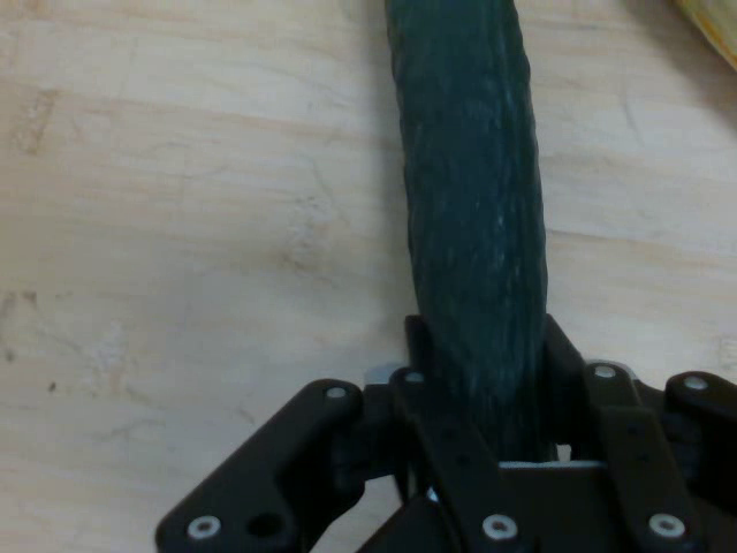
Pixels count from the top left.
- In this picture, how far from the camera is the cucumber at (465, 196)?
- approx. 17.1 cm
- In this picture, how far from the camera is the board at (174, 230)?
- approx. 21.8 cm
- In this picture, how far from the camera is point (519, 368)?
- approx. 16.5 cm
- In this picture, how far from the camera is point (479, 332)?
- approx. 16.5 cm
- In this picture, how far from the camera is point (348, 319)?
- approx. 20.9 cm
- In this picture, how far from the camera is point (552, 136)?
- approx. 22.1 cm
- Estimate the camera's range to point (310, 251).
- approx. 21.4 cm
